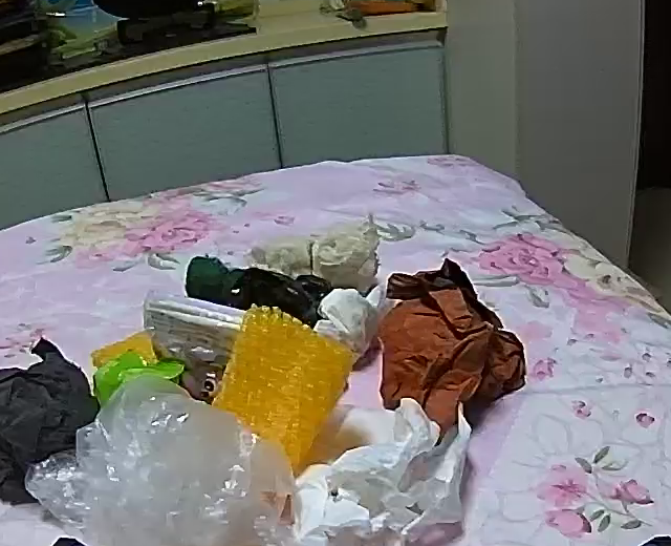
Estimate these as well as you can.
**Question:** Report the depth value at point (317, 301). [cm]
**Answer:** approximately 34.8 centimetres

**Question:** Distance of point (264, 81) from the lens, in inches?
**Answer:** approximately 49.2 inches

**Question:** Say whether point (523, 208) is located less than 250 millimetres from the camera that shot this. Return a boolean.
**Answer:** false

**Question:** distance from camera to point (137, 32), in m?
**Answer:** approximately 1.392 metres

